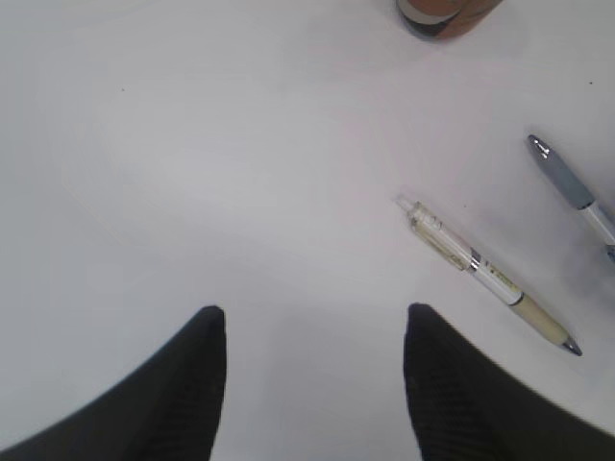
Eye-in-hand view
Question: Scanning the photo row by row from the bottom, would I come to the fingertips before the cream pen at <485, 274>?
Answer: Yes.

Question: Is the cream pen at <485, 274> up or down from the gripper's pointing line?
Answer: Down.

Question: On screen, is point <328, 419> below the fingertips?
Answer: Yes.

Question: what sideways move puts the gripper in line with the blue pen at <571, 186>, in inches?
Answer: Right by 6.2 inches.

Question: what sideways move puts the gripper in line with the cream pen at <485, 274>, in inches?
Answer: Right by 4.0 inches.

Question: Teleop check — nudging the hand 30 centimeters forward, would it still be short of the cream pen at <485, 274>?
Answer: No.

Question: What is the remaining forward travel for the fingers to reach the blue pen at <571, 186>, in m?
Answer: 0.179 meters.

